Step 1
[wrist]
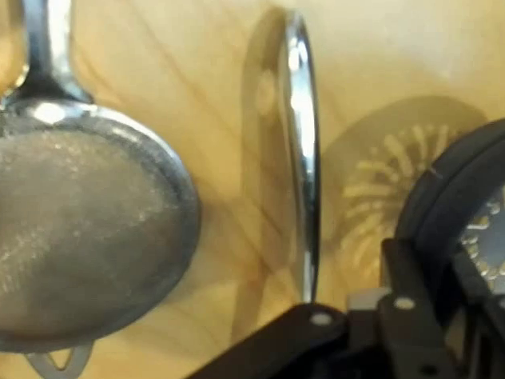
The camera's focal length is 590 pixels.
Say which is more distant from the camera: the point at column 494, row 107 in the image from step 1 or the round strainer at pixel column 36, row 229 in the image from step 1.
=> the point at column 494, row 107 in the image from step 1
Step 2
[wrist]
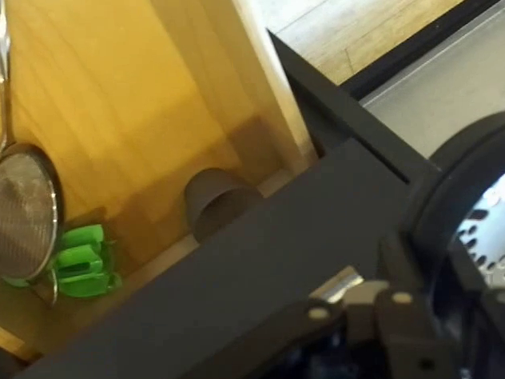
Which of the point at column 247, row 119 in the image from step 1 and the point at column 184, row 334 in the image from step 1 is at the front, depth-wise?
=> the point at column 247, row 119 in the image from step 1
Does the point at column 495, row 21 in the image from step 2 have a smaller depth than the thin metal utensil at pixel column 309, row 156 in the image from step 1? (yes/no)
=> no
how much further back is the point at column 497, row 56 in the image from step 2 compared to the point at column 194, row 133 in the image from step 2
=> 35.9 inches
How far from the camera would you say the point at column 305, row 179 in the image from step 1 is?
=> 6.5 inches
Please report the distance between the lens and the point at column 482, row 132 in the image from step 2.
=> 6.5 inches
